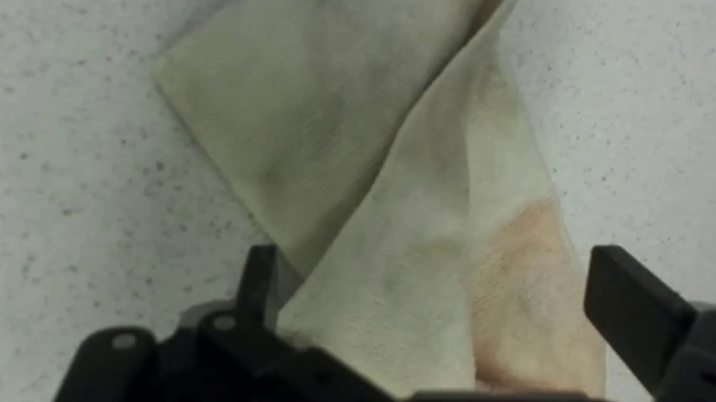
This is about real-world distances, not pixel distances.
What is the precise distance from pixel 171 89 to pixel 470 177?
0.127m

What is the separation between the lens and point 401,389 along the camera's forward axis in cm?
21.7

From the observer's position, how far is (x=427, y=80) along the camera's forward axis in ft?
0.747

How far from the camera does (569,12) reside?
0.265 meters

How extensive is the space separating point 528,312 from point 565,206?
5.4 cm

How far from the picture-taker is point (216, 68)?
183mm

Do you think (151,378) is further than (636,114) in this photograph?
No

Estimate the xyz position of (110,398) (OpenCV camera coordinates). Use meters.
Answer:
(-0.040, 0.032, 0.091)

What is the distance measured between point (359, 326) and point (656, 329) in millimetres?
103

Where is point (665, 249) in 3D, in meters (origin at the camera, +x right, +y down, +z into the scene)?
(0.169, 0.027, 0.332)

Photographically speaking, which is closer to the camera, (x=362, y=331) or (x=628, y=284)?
(x=628, y=284)

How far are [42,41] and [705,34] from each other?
1.069ft

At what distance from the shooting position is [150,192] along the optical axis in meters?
0.178

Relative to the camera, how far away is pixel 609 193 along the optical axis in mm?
299

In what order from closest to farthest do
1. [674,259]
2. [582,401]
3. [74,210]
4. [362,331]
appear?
1. [582,401]
2. [74,210]
3. [362,331]
4. [674,259]

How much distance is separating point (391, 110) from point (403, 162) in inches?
0.82

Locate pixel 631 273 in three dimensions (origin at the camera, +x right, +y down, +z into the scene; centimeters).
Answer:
(6.5, 1.7, 14.3)

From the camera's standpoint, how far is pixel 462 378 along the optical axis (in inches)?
9.05

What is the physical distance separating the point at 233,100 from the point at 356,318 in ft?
0.292

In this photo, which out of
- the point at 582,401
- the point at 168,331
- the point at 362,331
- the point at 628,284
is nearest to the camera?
the point at 582,401

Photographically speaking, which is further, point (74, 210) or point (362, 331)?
point (362, 331)

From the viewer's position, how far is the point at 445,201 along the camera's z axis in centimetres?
22.9

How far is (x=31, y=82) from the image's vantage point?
0.513 feet
